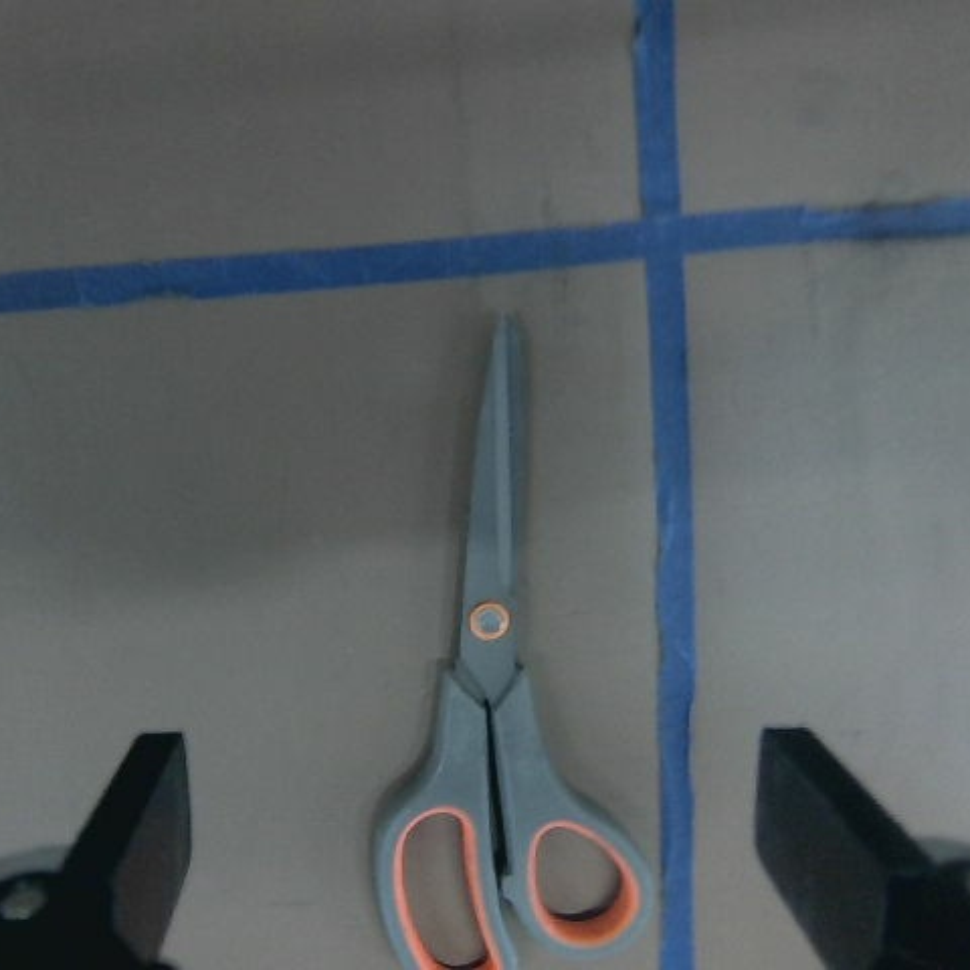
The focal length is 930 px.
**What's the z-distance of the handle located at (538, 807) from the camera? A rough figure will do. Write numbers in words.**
twenty-six centimetres

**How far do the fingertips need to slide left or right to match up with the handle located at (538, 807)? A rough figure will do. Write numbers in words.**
three centimetres right

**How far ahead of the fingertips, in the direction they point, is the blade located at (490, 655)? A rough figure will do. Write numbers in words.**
nine centimetres

